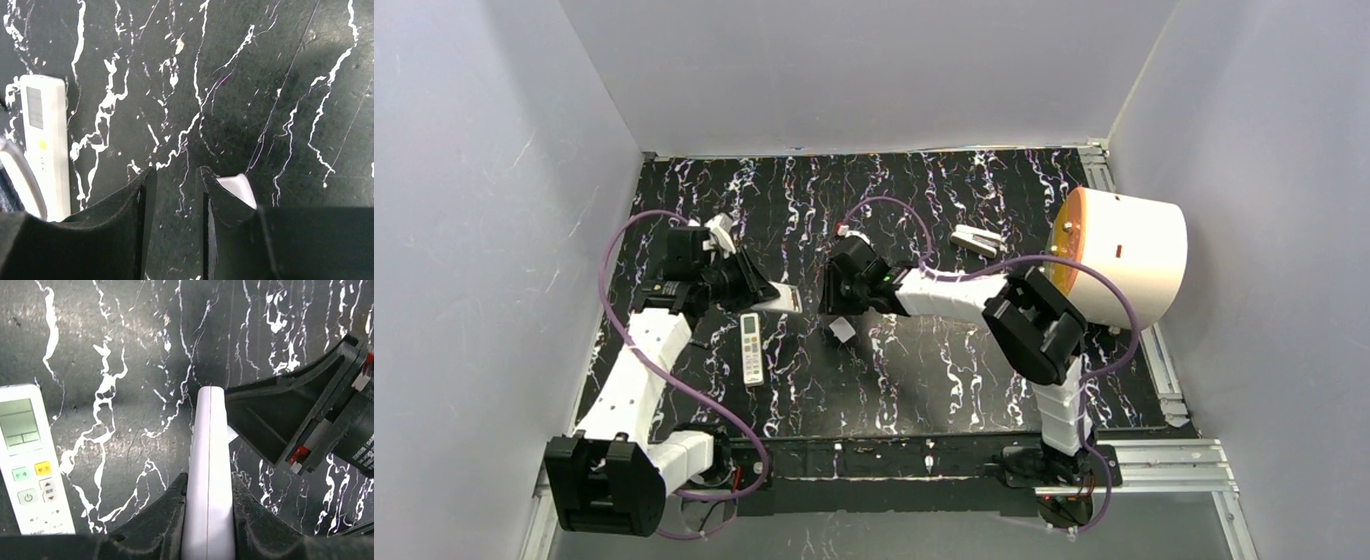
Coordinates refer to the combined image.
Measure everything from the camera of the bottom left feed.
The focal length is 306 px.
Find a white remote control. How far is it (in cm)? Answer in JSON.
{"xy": [208, 433], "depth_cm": 13.9}
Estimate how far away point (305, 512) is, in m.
0.456
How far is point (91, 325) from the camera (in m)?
0.234
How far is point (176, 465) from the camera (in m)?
0.308
